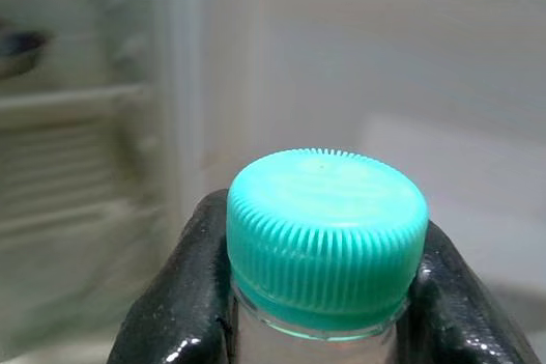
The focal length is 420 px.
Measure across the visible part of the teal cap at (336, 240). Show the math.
Physical size ~ 3.0 cm
Endpoints: (227, 225), (420, 253)
Size in pixels = sqrt((420 - 227)**2 + (253 - 225)**2) = 195 px
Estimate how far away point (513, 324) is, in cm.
6.1
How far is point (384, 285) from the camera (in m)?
0.061
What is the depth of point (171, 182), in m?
0.429
